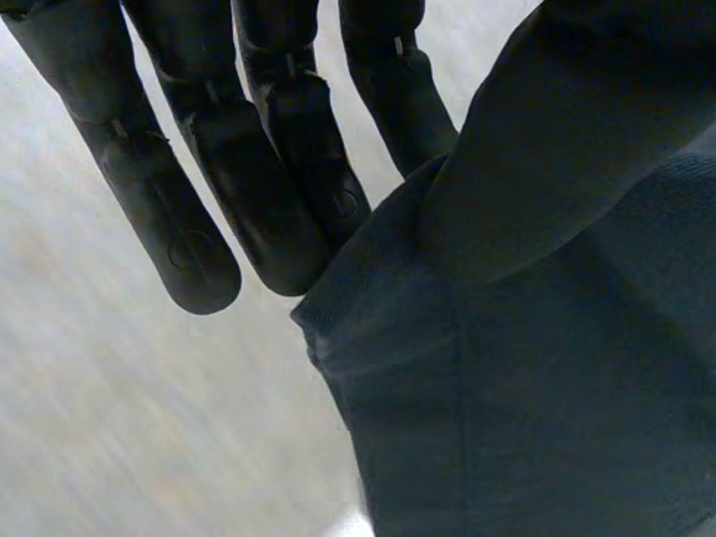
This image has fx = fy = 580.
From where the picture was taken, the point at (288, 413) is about 58.1 cm away.
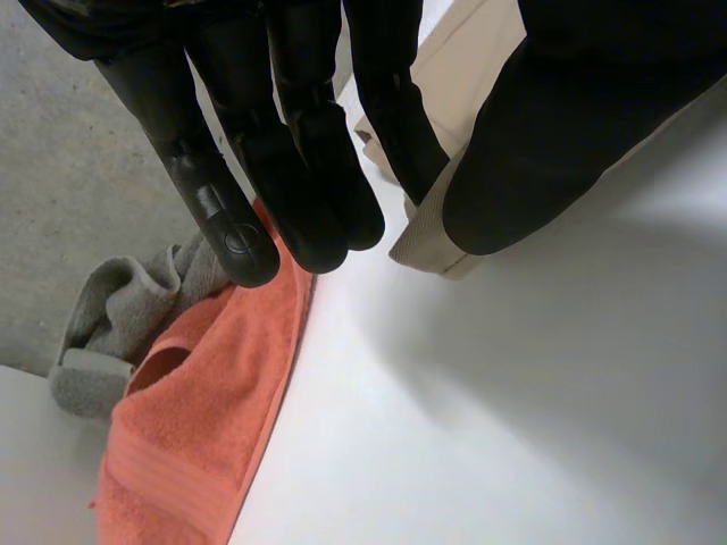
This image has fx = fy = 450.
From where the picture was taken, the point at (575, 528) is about 11.5 cm away.
